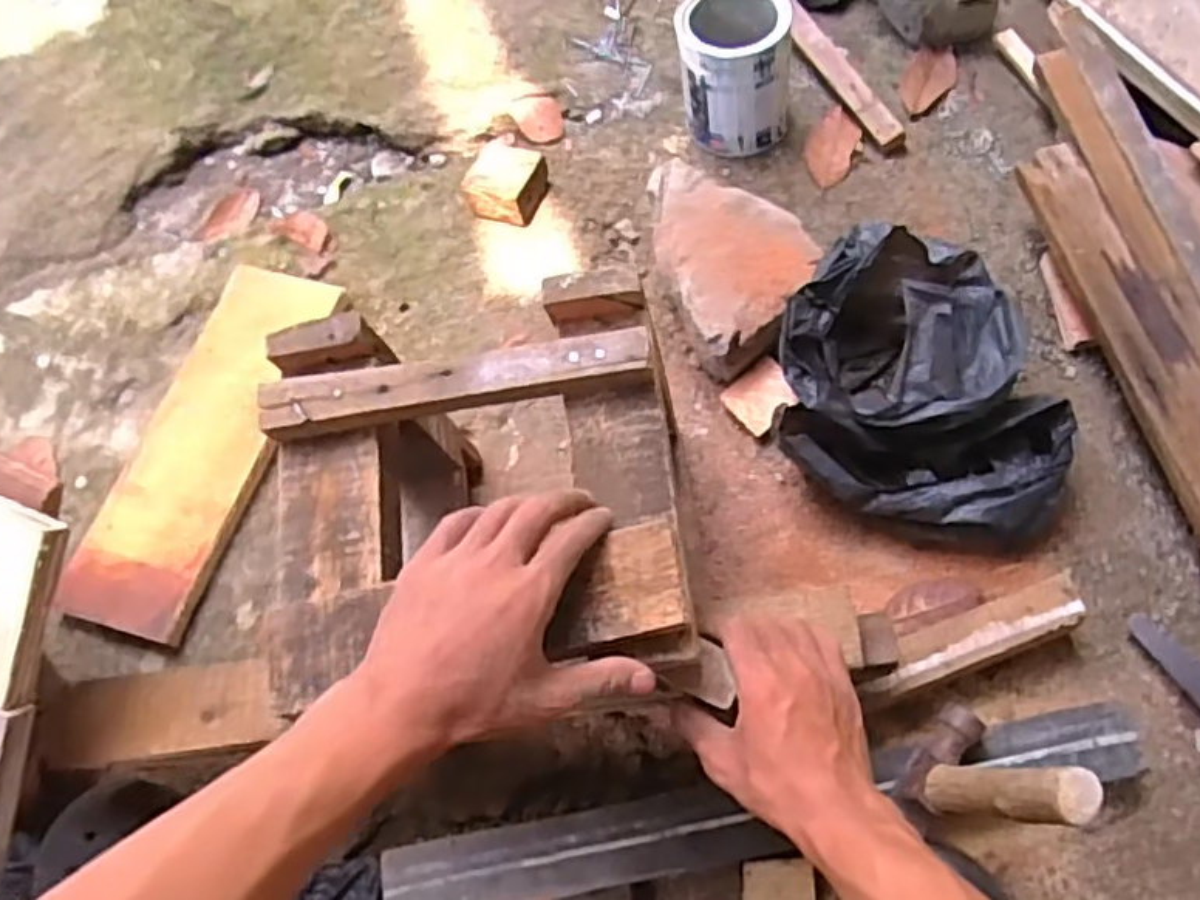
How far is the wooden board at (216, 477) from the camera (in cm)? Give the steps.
Opposite edges: (289, 275), (111, 630)
Physical size ≈ 35.9 cm
Apparent size = √((289 - 111)² + (630 - 275)²) = 397 px
Focal length ≈ 900 px
Distance = focal length · physical size / apparent size = 900 · 35.9 / 397 = 81.4 cm
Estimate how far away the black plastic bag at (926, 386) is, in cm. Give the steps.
Opposite edges: (922, 237), (922, 540)
Physical size ≈ 25.1 cm
Apparent size = 540 - 237 = 303 px
Distance = focal length · physical size / apparent size = 900 · 25.1 / 303 = 74.6 cm
